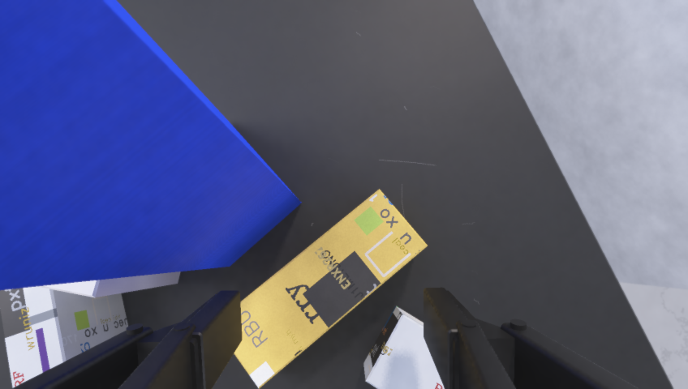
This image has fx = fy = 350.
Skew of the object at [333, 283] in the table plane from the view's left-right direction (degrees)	39
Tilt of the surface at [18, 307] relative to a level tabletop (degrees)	0
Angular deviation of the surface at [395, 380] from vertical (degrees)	90
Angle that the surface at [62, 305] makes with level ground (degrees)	90
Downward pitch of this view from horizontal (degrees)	80
